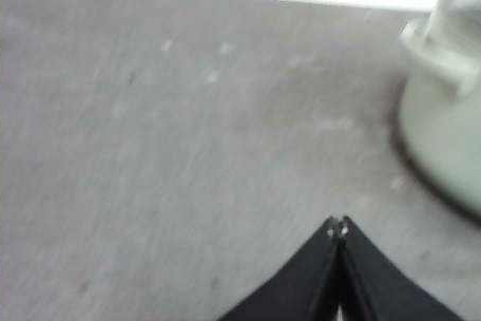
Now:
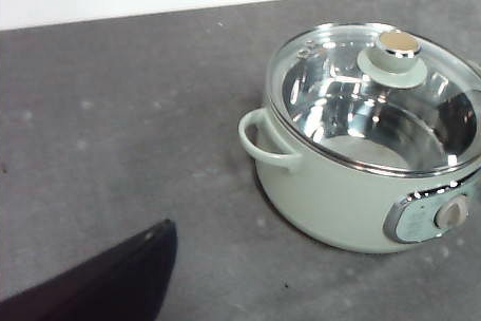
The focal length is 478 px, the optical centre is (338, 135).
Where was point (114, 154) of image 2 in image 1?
[243, 91]
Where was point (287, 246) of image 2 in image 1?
[428, 214]
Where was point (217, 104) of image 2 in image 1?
[356, 72]
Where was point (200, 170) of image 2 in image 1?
[331, 122]
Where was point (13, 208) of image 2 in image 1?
[130, 111]
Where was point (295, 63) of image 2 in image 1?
[468, 2]
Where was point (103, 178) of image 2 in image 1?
[228, 108]
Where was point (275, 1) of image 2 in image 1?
[425, 9]
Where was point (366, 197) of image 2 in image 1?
out of view
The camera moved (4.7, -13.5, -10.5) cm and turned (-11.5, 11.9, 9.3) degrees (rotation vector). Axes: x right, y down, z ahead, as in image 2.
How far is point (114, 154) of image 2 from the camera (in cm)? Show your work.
Match in image 1: (243, 91)
Lens distortion: small
Without the rotation = (243, 91) rotated by (11.5, -11.9, -9.3) degrees = (113, 11)
Shift in y = 11 - 154 = -143 px
Pixels from centre = 11 - 135 = -124 px
Depth = (focal length * move down - pixels from centre * move ahead) / shift = (478 * (-13.5) - (-124) * (-10.5)) / (-143) = (-6453 - 1302) / (-143) = -7755 / (-143) = 54.2 cm
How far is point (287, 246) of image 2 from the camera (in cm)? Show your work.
Match in image 1: (428, 214)
Lens distortion: small
Without the rotation = (428, 214) rotated by (11.5, -11.9, -9.3) degrees = (331, 110)
Shift in y = 110 - 246 = -136 px
Pixels from centre = 110 - 135 = -25 px
Depth = (focal length * move down - pixels from centre * move ahead) / shift = (478 * (-13.5) - (-25) * (-10.5)) / (-136) = (-6453 - 262.5) / (-136) = -6715.5 / (-136) = 49.4 cm
